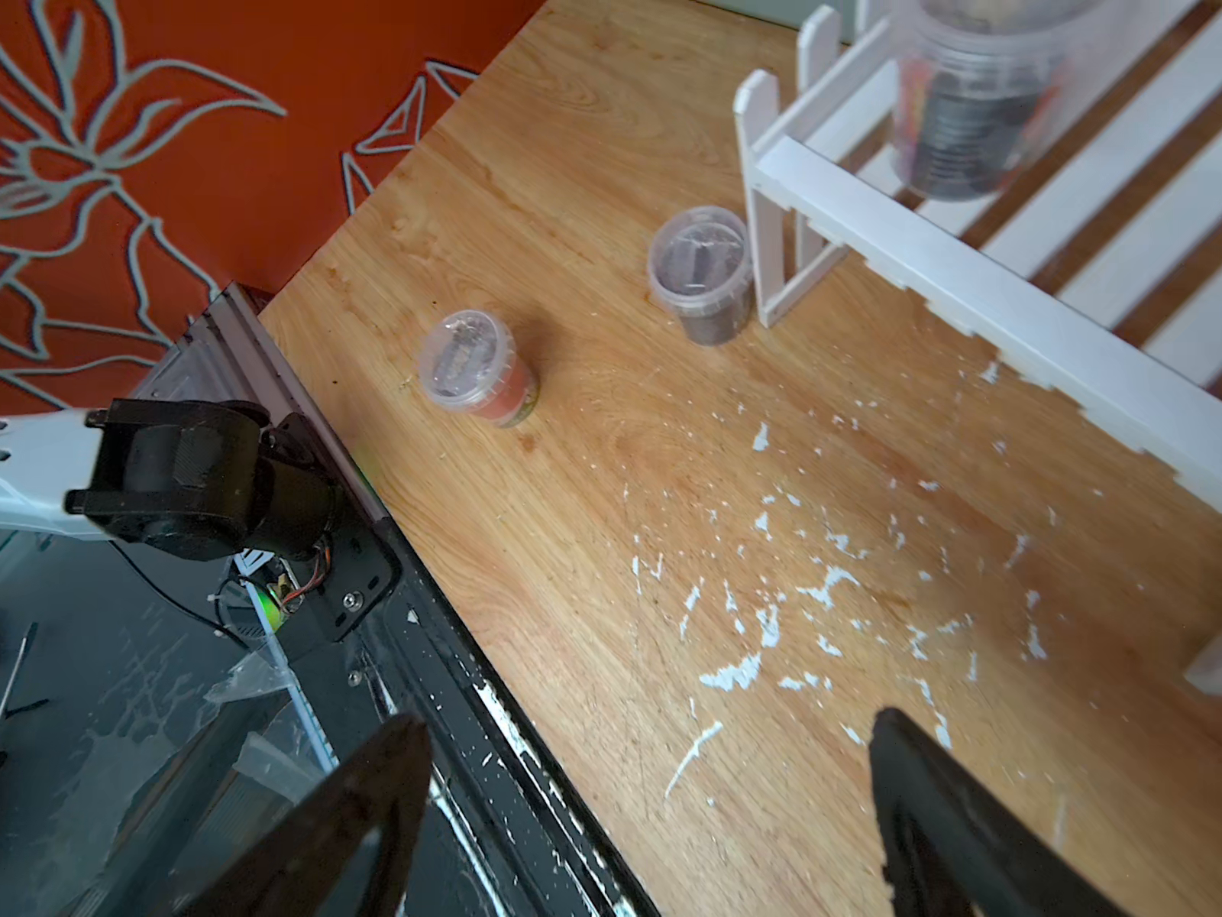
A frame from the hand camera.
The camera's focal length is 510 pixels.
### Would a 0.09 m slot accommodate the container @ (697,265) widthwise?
Yes

